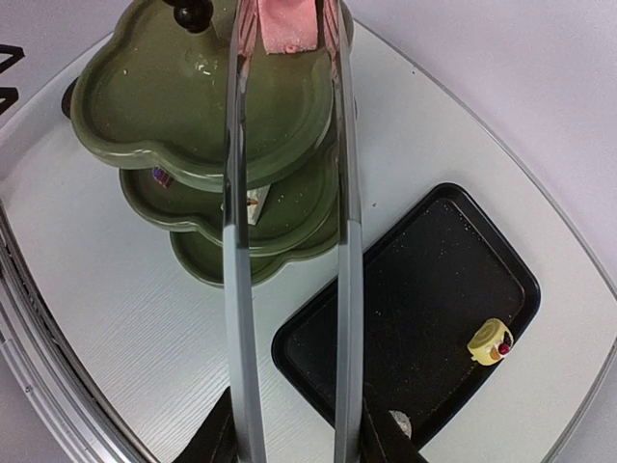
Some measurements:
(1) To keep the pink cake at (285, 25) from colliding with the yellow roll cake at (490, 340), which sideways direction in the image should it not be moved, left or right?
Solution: Right.
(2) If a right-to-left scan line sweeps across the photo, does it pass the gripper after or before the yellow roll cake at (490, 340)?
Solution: After.
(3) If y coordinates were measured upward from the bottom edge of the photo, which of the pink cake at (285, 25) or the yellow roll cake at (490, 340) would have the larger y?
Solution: The pink cake.
